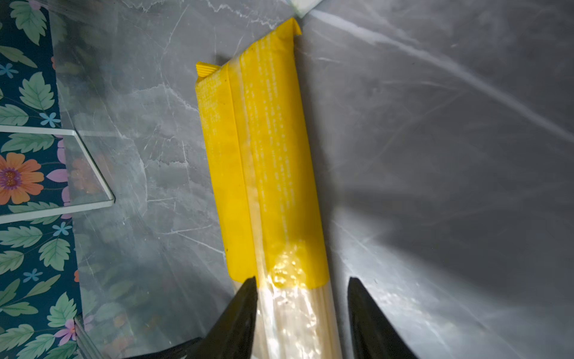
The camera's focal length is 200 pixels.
the yellow pack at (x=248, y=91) approach depth from the gripper tips: 67 mm.
the white frame bar approach depth from the gripper tips: 177 mm.
side shift to align with the yellow pack: Left by 30 mm.
